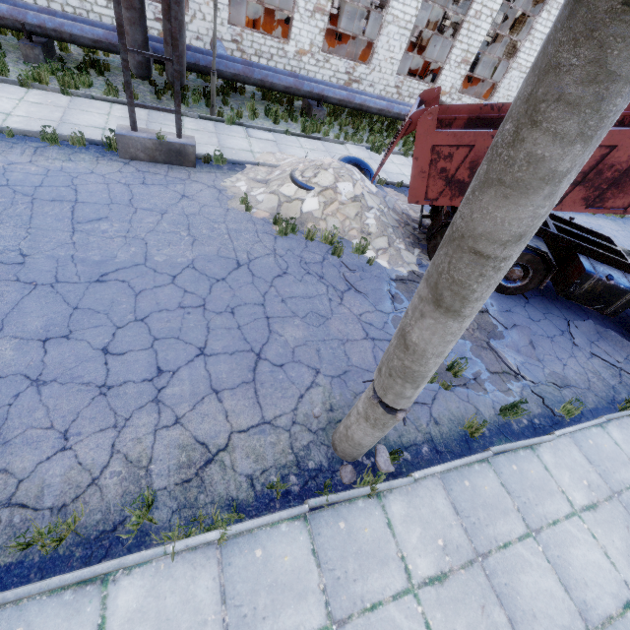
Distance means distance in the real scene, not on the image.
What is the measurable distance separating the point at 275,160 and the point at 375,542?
995cm

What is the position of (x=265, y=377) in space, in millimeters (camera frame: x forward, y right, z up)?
(4781, -755, -949)

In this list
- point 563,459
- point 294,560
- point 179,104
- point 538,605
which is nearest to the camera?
point 294,560

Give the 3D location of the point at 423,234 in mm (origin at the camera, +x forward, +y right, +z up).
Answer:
(9211, 3181, 2346)

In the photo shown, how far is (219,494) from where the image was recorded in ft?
11.9

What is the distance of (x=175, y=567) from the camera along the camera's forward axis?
10.2 feet

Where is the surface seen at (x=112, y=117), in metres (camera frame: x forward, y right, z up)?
(9.04, -5.80, 5.66)

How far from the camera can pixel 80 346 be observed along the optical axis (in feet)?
14.3

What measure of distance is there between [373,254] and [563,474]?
217 inches

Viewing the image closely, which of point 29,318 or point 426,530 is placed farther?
point 29,318

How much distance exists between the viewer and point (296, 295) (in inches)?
243

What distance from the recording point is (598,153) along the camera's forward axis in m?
5.65

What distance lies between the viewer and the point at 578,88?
3.81ft

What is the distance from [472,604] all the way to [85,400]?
5.14 m

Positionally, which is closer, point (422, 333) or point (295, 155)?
point (422, 333)

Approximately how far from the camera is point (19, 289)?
4.68 m

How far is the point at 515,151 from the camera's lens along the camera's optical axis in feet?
4.56

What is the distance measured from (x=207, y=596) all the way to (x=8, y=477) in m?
2.36

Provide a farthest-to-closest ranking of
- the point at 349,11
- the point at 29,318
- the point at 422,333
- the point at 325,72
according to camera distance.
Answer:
the point at 349,11
the point at 325,72
the point at 29,318
the point at 422,333

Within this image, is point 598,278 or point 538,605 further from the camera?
point 598,278

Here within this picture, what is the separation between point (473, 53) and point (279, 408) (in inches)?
899

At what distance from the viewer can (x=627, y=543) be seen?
14.9ft

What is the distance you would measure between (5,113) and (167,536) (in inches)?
414
